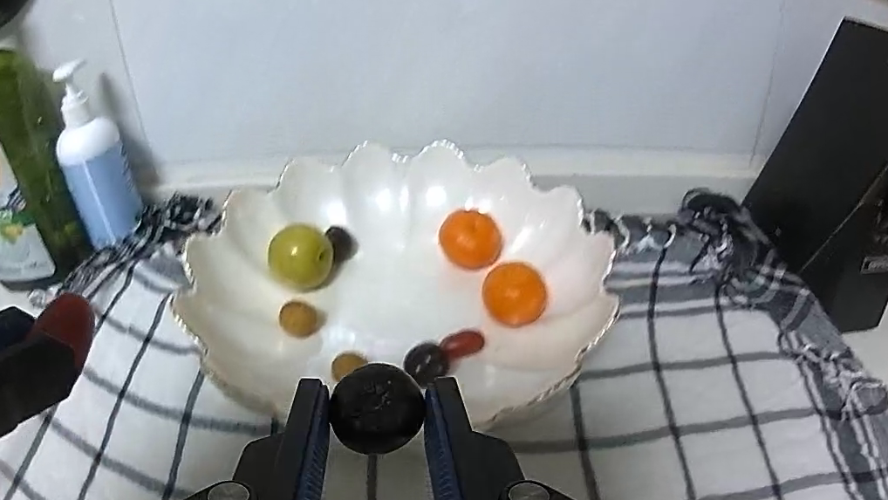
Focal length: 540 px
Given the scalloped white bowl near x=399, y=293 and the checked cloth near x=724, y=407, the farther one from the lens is the scalloped white bowl.
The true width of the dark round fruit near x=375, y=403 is 2.2 centimeters.
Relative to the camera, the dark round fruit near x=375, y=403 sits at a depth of 12.0 centimeters.
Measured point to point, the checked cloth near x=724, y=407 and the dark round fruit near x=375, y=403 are 29.5 centimeters apart.
